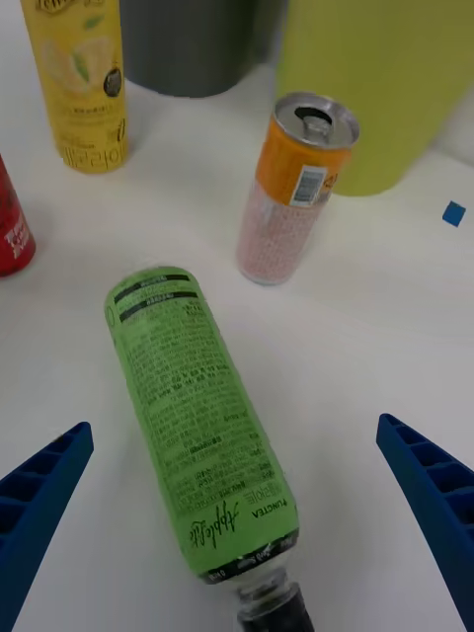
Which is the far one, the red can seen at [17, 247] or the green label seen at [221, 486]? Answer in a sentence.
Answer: Out of the red can seen at [17, 247] and the green label seen at [221, 486], the one further from the camera is the red can.
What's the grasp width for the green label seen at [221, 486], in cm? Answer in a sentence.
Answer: The physical width of the green label seen at [221, 486] comes out to 5.7 centimetres.
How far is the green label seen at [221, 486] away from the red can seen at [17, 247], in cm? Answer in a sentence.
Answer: The estimated distance from the red can seen at [17, 247] to the green label seen at [221, 486] is 21.0 centimetres.
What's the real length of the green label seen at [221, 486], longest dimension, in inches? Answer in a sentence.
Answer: The longest side of the green label seen at [221, 486] is approximately 6.3 inches.
